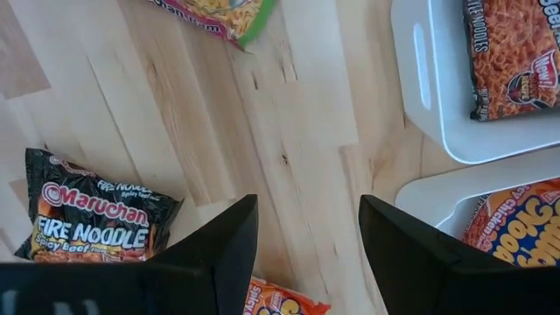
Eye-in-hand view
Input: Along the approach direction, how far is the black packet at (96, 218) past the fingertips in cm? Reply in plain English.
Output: Estimated 13.0 centimeters.
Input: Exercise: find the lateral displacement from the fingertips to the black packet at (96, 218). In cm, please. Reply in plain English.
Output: 18.5 centimeters to the left, approximately.
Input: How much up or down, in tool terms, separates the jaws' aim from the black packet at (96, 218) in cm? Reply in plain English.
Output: Target offset 8.8 centimeters down.
